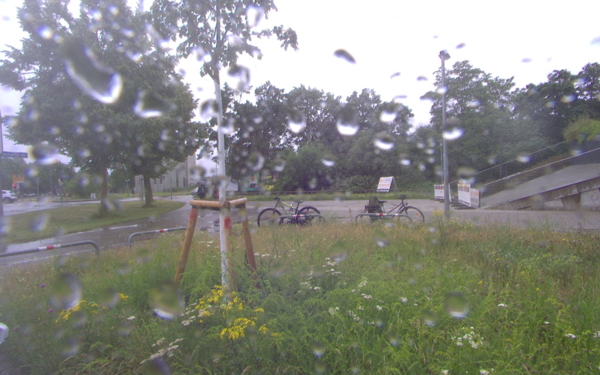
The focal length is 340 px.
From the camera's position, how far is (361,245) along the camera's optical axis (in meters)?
6.31

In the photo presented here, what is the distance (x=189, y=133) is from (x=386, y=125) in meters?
27.7

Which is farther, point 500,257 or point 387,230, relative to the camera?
point 387,230

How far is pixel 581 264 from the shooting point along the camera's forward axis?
375 centimetres

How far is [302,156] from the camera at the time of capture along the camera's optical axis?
40.9 m

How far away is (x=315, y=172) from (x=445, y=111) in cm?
3365

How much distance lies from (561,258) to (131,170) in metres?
31.1

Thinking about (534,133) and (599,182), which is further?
(534,133)

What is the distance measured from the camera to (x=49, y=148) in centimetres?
1812

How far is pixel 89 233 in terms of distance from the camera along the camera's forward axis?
11.6 meters

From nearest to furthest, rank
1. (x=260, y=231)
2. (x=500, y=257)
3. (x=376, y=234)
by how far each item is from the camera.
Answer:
(x=500, y=257) → (x=376, y=234) → (x=260, y=231)

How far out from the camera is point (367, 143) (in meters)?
42.8

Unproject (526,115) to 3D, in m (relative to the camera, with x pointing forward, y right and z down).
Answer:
(35.18, 23.65, -7.22)

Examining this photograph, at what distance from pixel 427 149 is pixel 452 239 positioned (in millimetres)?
37740

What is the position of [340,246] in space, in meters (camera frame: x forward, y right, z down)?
(6.56, 0.78, 1.09)

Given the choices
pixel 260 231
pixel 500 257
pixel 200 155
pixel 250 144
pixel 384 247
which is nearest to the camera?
pixel 500 257

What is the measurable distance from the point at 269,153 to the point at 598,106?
38861 mm

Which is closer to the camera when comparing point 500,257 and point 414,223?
point 500,257

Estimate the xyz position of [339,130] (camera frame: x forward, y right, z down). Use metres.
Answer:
(55.40, 6.44, -8.89)

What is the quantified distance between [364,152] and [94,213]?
29.7 m

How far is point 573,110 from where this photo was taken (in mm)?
33855

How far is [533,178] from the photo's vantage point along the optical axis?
14.0m

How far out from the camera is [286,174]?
43.9 m
